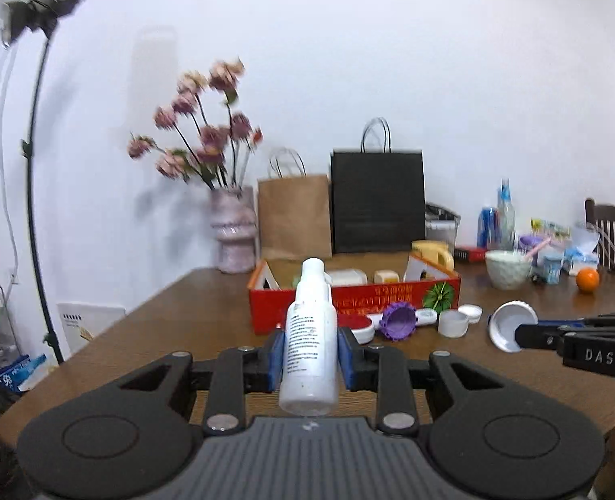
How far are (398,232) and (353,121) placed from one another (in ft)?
1.213

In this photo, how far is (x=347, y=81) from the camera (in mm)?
841

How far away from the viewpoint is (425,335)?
1.307 ft

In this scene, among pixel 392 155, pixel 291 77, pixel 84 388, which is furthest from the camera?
pixel 291 77

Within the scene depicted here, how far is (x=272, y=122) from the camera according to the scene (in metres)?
0.870

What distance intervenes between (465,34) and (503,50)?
0.561ft

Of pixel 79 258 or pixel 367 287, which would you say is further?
pixel 79 258

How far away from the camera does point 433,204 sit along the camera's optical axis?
88.6cm

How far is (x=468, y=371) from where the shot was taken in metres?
0.080

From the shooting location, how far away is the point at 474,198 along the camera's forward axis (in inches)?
35.09

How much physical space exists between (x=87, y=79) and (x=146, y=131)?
0.459 meters

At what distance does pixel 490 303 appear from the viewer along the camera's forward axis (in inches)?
19.34

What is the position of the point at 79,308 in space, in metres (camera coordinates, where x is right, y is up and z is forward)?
(-0.969, -0.238, 0.987)

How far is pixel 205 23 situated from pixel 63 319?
53.12 inches

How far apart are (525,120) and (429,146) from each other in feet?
1.487

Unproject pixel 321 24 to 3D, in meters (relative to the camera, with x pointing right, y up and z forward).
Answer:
(0.042, 0.759, 0.804)

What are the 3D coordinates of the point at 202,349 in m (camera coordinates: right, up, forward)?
(-0.148, -0.138, 0.388)

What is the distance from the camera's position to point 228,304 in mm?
575

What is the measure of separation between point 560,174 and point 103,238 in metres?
1.794

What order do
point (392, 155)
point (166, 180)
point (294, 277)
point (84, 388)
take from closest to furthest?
point (84, 388) < point (294, 277) < point (392, 155) < point (166, 180)

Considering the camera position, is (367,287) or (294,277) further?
(294,277)

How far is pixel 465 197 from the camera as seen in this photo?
892 mm
